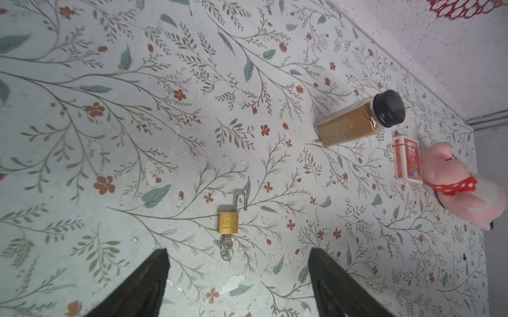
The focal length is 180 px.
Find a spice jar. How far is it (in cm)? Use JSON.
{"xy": [360, 120], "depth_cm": 23.7}
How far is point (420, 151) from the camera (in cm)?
42.8
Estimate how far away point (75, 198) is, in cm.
17.3
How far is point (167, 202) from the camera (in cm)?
20.3
